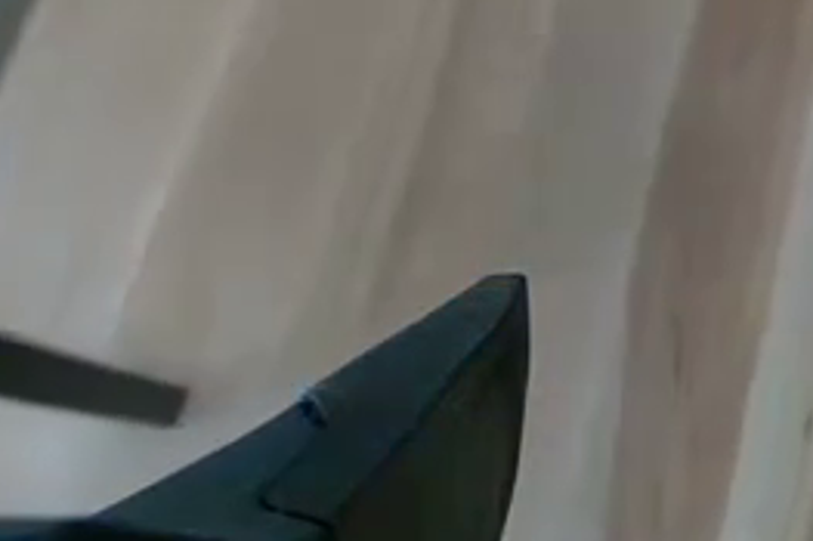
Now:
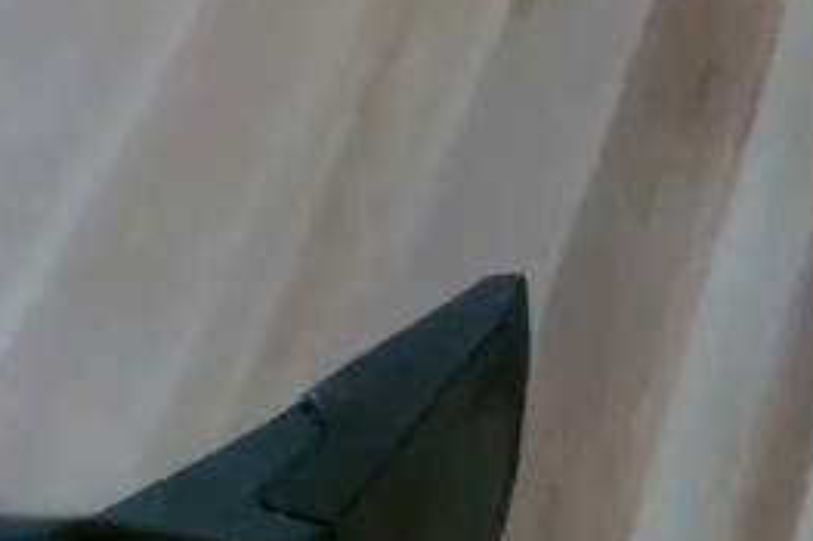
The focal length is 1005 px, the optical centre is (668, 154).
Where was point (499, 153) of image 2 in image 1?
[598, 25]
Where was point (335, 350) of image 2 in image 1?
[465, 217]
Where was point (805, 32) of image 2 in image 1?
out of view
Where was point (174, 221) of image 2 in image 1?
[298, 104]
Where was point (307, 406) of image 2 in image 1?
on the gripper
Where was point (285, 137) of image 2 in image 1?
[394, 20]
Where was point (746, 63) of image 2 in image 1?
out of view
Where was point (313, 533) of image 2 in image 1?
on the gripper
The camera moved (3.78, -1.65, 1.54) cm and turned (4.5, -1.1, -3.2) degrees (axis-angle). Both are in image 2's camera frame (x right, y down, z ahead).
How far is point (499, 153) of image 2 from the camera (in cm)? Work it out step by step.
Match in image 1: (598, 25)
Lens distortion: small
Corrected for the turn = (598, 25) rotated by (-4.5, 1.1, 3.2) degrees = (623, 102)
Parallax in x = 623 − 499 = 124 px
Pixels from centre = 623 − 668 = -45 px
Depth = (focal length × move right − pixels from centre × move ahead) ÷ parallax = (1005 × 3.78 − (-45) × 1.54) ÷ 124 = (3798.9 − (-69.3)) ÷ 124 = 3868.2 ÷ 124 = 31.2 cm
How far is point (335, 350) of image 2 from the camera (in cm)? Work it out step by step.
Match in image 1: (465, 217)
Lens distortion: small
Corrected for the turn = (465, 217) rotated by (-4.5, 1.1, 3.2) degrees = (478, 285)
Parallax in x = 478 − 335 = 143 px
Pixels from centre = 478 − 668 = -190 px
Depth = (focal length × move right − pixels from centre × move ahead) ÷ parallax = (1005 × 3.78 − (-190) × 1.54) ÷ 143 = (3798.9 − (-292.6)) ÷ 143 = 4091.5 ÷ 143 = 28.6 cm
